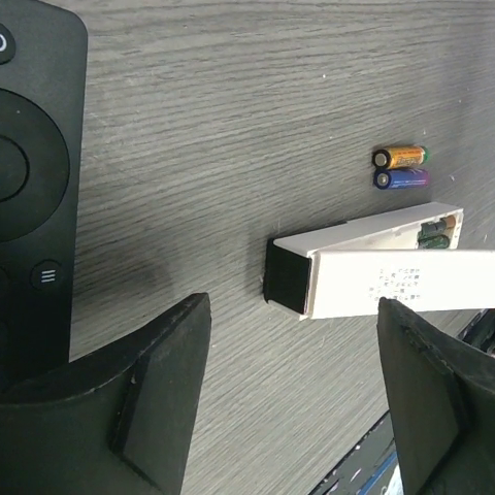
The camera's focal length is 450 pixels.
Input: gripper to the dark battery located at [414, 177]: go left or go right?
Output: For the dark battery located at [414, 177], it's right.
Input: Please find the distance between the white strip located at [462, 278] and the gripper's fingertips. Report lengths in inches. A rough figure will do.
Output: 4 inches in a straight line.
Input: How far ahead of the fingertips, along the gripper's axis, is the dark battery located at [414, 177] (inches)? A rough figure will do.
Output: Approx. 4 inches.
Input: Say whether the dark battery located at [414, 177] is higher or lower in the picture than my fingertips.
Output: The dark battery located at [414, 177] is higher in the picture.
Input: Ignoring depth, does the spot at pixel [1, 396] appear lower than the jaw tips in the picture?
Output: Yes.
